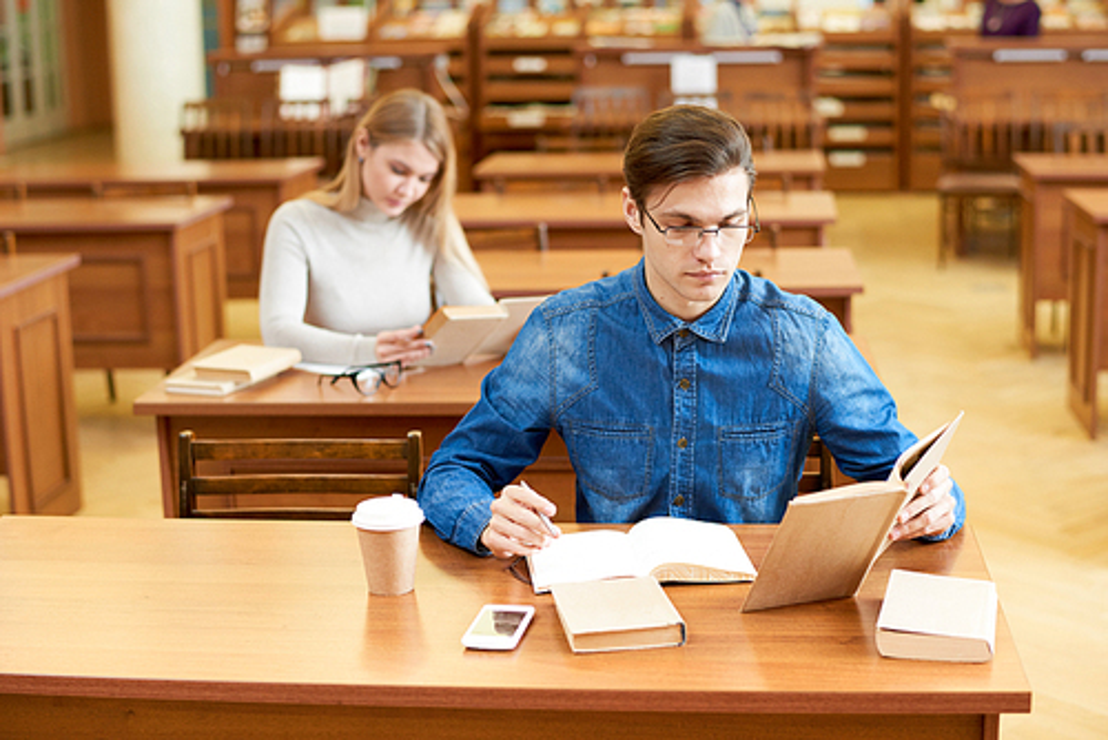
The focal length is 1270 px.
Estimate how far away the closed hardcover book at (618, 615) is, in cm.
144.1
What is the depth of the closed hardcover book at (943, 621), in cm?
141.6
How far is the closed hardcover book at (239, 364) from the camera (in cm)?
276.6
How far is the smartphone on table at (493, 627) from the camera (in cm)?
146.6
